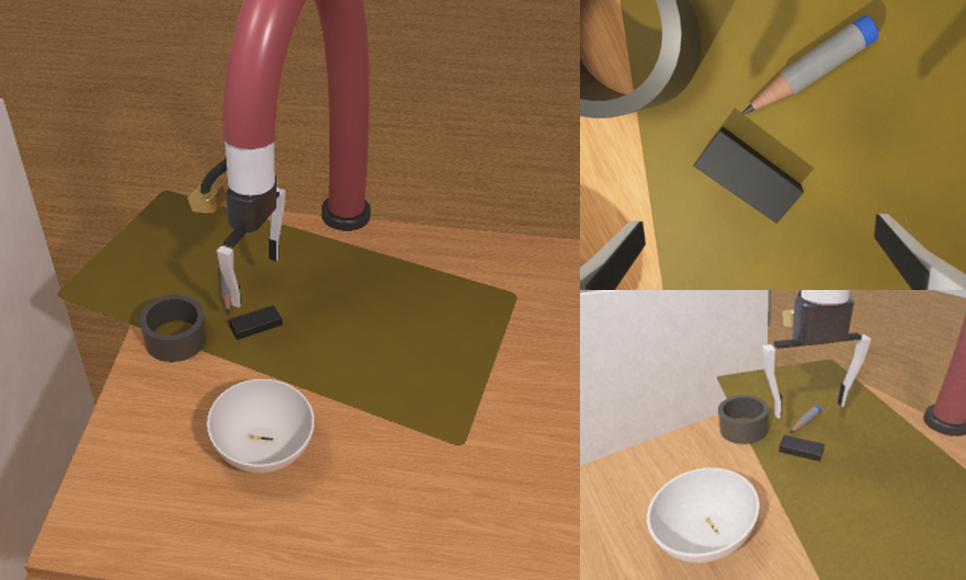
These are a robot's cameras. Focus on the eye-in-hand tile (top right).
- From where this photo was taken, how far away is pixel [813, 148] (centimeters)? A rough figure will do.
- about 21 cm
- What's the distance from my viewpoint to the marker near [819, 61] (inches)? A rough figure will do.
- about 7 in
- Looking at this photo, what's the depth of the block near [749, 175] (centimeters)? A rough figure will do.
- about 19 cm
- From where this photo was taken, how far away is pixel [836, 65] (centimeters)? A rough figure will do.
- about 18 cm
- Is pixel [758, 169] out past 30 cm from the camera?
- no
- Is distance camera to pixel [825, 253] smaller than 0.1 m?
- no
